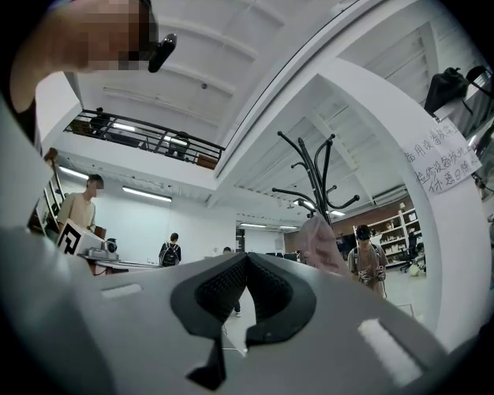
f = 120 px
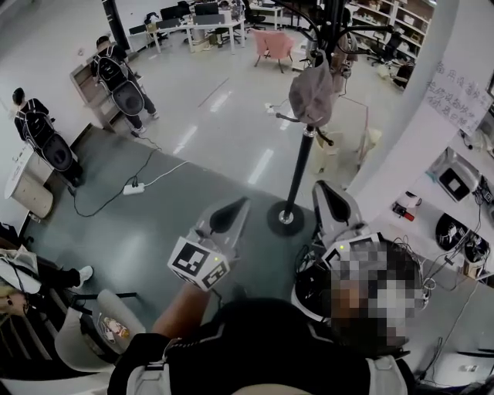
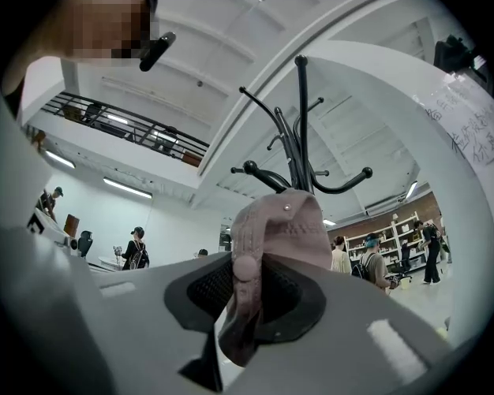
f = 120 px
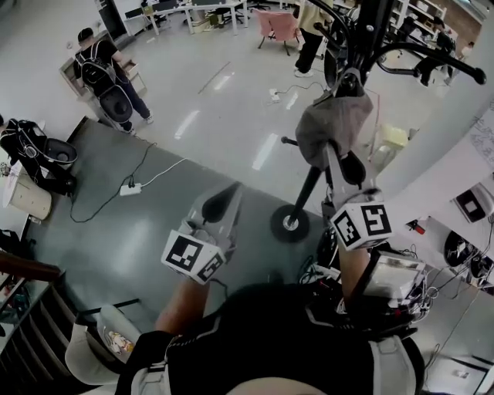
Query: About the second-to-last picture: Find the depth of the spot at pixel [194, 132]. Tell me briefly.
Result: Approximately 424 cm.
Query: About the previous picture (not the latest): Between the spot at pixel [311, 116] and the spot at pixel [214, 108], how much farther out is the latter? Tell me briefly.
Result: 273 cm more distance.
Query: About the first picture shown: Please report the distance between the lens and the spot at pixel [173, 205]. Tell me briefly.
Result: Approximately 298 cm.
